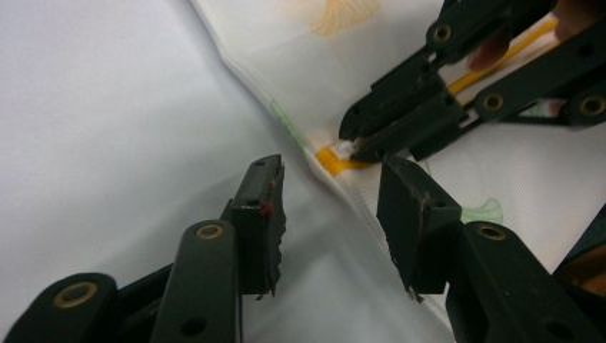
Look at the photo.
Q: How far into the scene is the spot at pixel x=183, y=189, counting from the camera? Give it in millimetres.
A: Approximately 118 mm
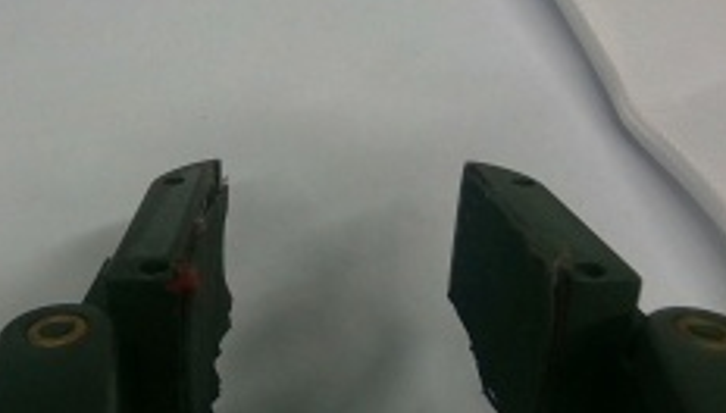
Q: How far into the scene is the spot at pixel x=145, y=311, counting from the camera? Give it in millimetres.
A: Approximately 69 mm
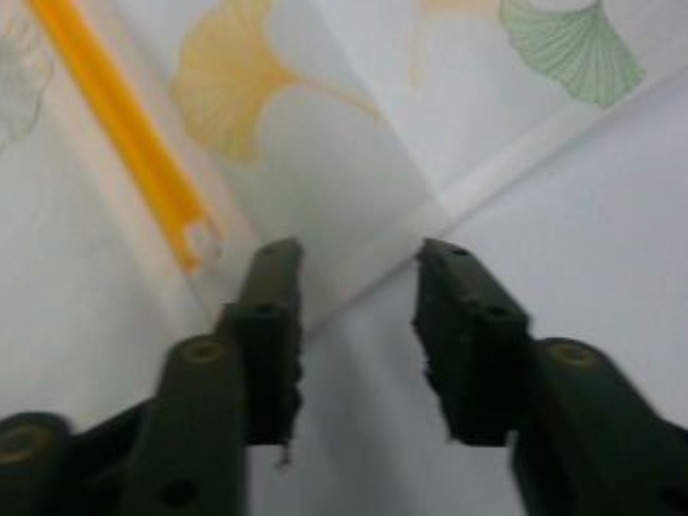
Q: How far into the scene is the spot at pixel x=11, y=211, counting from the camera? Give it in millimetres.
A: Approximately 114 mm
